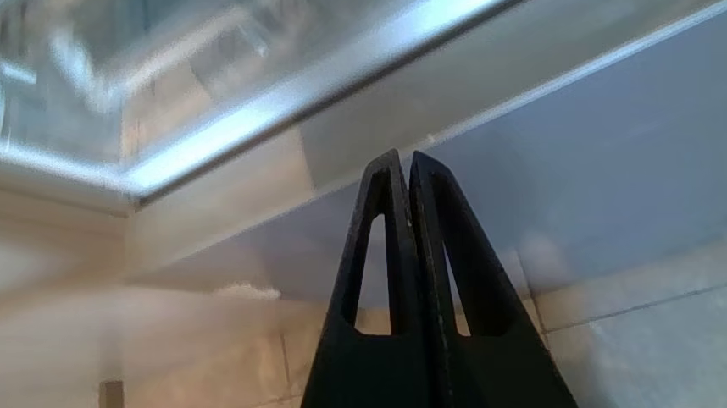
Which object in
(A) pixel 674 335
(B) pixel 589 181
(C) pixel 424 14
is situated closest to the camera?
(C) pixel 424 14

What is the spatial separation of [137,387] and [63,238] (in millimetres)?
1104

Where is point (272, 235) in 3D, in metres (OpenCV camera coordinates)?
(-0.072, 0.025, 0.438)

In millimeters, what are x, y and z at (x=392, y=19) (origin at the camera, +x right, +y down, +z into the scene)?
(18, -116, 348)

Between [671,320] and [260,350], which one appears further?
[260,350]

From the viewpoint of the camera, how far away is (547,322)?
104.4cm

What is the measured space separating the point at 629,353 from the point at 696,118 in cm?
68.1

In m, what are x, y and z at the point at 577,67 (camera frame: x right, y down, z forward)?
(0.121, -0.078, 0.313)

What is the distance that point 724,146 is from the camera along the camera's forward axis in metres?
0.493

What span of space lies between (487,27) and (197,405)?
1333mm

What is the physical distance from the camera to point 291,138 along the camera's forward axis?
0.405 metres

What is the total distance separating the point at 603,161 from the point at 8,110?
445 mm

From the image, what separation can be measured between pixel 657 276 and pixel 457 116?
2.644ft

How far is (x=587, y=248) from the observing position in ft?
2.508

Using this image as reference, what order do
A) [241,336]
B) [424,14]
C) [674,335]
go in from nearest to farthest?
[424,14], [674,335], [241,336]

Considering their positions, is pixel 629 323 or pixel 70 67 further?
pixel 629 323

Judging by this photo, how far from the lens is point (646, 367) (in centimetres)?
95.9

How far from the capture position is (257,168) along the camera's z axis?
1.368ft

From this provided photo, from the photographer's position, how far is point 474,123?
341mm

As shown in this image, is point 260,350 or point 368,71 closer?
point 368,71

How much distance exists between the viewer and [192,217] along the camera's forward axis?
440 mm

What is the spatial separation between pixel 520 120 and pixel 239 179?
21.0 cm

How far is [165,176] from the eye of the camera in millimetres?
453
